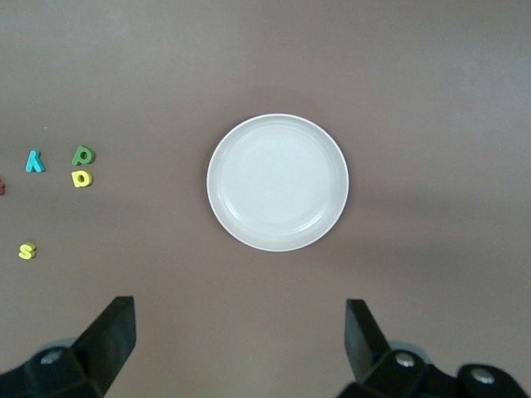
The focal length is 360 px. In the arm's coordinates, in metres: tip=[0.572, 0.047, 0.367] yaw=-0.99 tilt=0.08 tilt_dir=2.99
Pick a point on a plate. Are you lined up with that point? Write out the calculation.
Plate: at (278, 170)
Where the gripper would land: (271, 172)
Error right in the picture ~ 0.010 m
Error up in the picture ~ 0.003 m
Picture right, in the arm's axes = (cos(yaw), sin(yaw)) = (cos(-0.99), sin(-0.99)) = (0.549, -0.836)
Picture up, in the arm's axes = (-sin(yaw), cos(yaw)) = (0.836, 0.549)
Move = error right * picture right + error up * picture up = 0.010 * (0.549, -0.836) + 0.003 * (0.836, 0.549) = (0.008, -0.007) m
New position = tip + move = (0.572, 0.047) + (0.008, -0.007) = (0.580, 0.040) m
Length of the move = sqrt(0.008**2 + (-0.007)**2) = 0.011 m
Lined up (within 0.02 m)? 0.011 < 0.02, so yes
